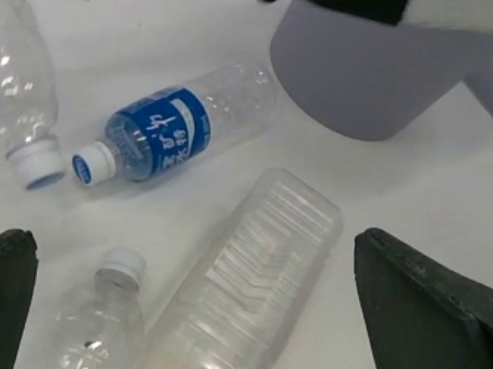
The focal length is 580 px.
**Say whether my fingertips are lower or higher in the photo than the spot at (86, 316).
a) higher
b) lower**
a

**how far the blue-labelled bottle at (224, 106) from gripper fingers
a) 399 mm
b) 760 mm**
a

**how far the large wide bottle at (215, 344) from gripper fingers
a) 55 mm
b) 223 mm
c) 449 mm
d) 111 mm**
b

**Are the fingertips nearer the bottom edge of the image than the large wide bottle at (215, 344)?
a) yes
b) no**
b

